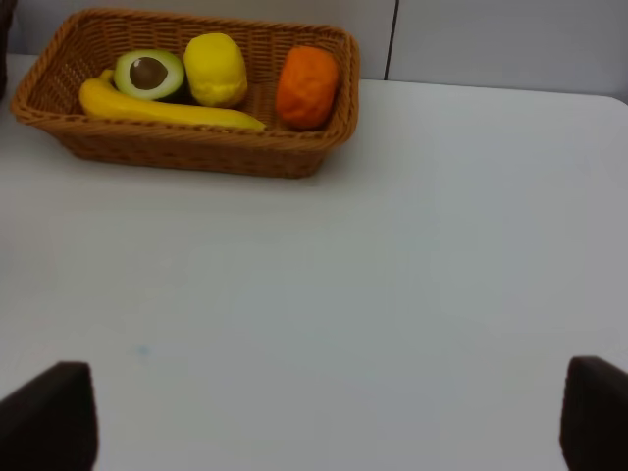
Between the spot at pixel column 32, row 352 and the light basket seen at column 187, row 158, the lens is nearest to the spot at pixel column 32, row 352.
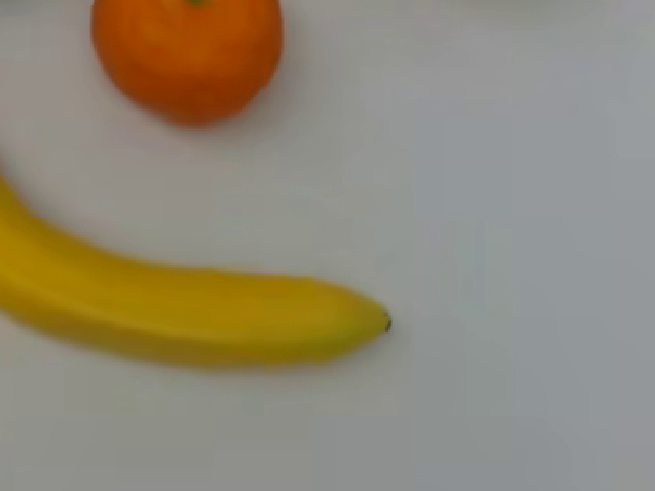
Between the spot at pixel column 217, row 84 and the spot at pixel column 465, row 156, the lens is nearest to the spot at pixel column 217, row 84.
